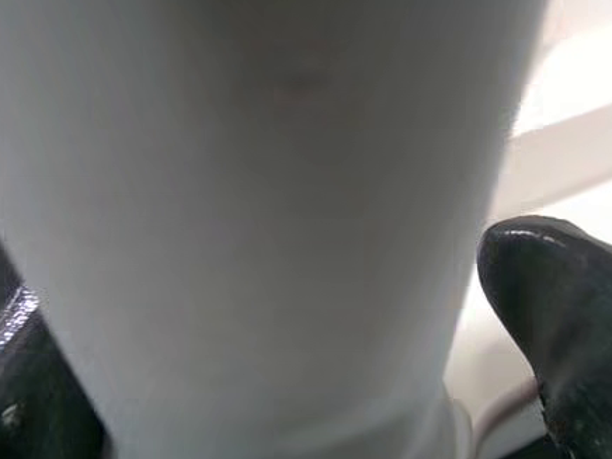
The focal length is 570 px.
(1) Could you estimate how far the point at (150, 433) is from the camera (mm)?
Solution: 63mm.
(2) How far off is the point at (150, 433) from the point at (358, 10) (mm)?
Solution: 49mm.
(3) Camera-to-point at (508, 289) range (mm)?
Solution: 88mm.
(4) how far the point at (605, 316) from the point at (571, 250)
Measure in mm.
Solution: 10mm.
(5) Checking: how far is the point at (571, 250) from my camera right now (mm)?
Solution: 77mm.
(6) For this image, is the point at (371, 80) less than 70mm away from the camera? (Y/N)
Solution: Y.
